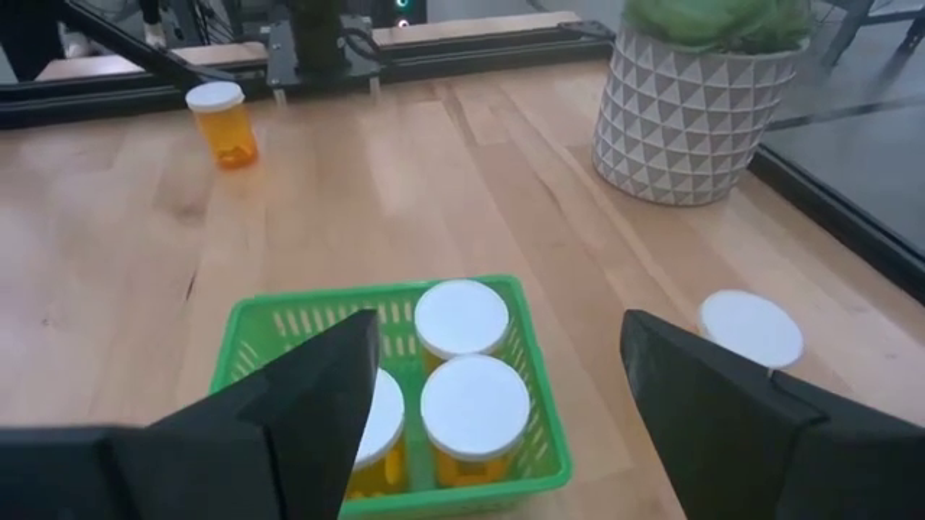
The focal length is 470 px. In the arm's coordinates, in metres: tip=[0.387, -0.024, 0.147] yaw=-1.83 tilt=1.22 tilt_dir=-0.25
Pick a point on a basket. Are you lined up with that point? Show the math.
Basket: at (275, 319)
Going straight down, the gripper lands: below the image
Offset right in the image ≈ -0.111 m
Offset up in the image ≈ 0.098 m
Image right, in the arm's axes = (cos(yaw), sin(yaw)) = (cos(-1.83), sin(-1.83)) = (-0.256, -0.967)
Image up, in the arm's axes = (-sin(yaw), cos(yaw)) = (0.967, -0.256)
Move = offset right × image right + offset up × image up = -0.111 × (-0.256, -0.967) + 0.098 × (0.967, -0.256) = (0.123, 0.082) m
Goal = tip + move = (0.387, -0.024) + (0.123, 0.082) = (0.510, 0.058) m
Distance to move = √(0.123² + 0.082²) = 0.148 m
Lined up (within 0.02 m)? 0.148 ≥ 0.02, so no
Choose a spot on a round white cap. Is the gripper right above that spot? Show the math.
Round white cap: at (460, 309)
Going straight down, the gripper lands: below the image
Offset right in the image ≈ -0.012 m
Offset up in the image ≈ 0.086 m
Image right, in the arm's axes = (cos(yaw), sin(yaw)) = (cos(-1.83), sin(-1.83)) = (-0.256, -0.967)
Image up, in the arm's axes = (-sin(yaw), cos(yaw)) = (0.967, -0.256)
Move = offset right × image right + offset up × image up = -0.012 × (-0.256, -0.967) + 0.086 × (0.967, -0.256) = (0.086, -0.010) m
Goal = tip + move = (0.387, -0.024) + (0.086, -0.010) = (0.473, -0.034) m
Distance to move = √(0.086² + (-0.010)²) = 0.087 m
Lined up (within 0.02 m)? 0.087 ≥ 0.02, so no
